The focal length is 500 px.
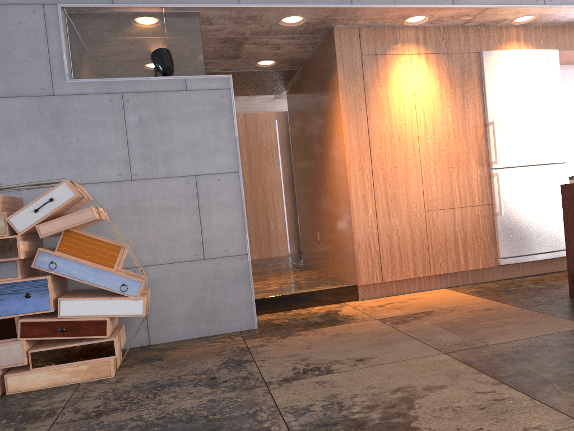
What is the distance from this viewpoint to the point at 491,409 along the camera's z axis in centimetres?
218

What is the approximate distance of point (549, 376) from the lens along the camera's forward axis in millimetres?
2505

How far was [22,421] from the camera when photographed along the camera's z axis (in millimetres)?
2606

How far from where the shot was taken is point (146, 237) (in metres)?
4.00

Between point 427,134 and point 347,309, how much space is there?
6.50ft

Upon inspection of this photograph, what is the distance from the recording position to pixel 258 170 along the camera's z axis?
915 centimetres

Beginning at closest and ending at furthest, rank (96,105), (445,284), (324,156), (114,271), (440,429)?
(440,429)
(114,271)
(96,105)
(445,284)
(324,156)

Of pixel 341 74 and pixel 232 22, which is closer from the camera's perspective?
pixel 232 22

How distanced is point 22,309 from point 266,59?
3.75 m

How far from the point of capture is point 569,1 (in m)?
4.94

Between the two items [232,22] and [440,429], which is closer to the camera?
[440,429]

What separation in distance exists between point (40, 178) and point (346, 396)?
9.42ft

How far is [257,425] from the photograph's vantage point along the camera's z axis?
226 cm

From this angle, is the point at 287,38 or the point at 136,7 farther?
the point at 287,38

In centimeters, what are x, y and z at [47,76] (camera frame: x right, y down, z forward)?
(-200, -115, 382)

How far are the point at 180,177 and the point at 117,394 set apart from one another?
1819 millimetres

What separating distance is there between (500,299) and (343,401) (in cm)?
249

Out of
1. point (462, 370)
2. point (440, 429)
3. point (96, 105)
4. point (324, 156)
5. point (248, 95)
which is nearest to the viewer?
point (440, 429)

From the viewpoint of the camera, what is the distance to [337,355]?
3.21 meters

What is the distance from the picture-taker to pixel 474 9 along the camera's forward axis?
477 centimetres

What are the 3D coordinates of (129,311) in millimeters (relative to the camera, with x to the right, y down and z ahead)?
(-1178, 558, 3270)

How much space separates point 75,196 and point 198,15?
6.48ft

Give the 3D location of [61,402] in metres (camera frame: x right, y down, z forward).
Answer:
(-1.41, 1.01, 2.84)
